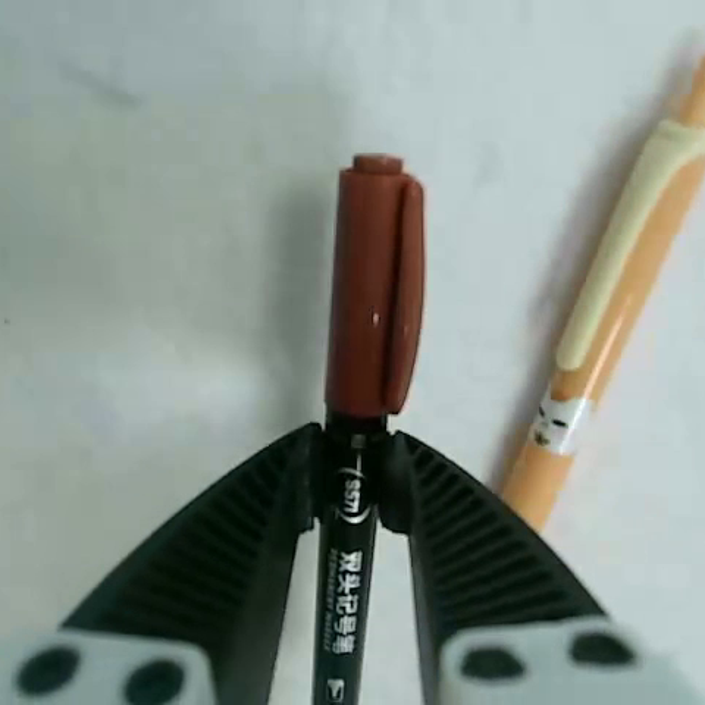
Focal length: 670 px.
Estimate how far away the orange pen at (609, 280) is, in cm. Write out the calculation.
Actual span ≈ 1.5 cm
Endpoints: (588, 271), (648, 299)
Span in pixels = √((648 − 588)² + (299 − 271)²) = 66 px
Distance = focal length × actual span / span in pixels = 670 × 1.5 / 66 = 15.2 cm
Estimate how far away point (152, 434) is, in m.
0.160
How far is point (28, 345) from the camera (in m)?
0.150
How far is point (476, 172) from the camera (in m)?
0.135
